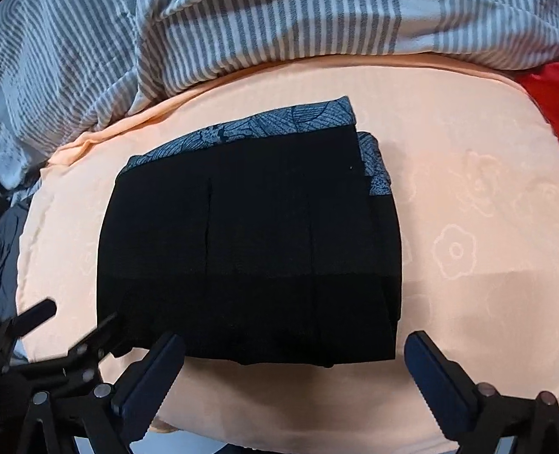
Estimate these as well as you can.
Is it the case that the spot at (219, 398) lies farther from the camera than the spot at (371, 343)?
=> yes
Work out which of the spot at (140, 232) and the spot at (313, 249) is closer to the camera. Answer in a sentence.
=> Comparing the spot at (140, 232) and the spot at (313, 249), the smaller distance from the camera belongs to the spot at (313, 249).
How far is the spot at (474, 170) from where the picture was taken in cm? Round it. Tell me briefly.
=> The spot at (474, 170) is at a depth of 21 cm.
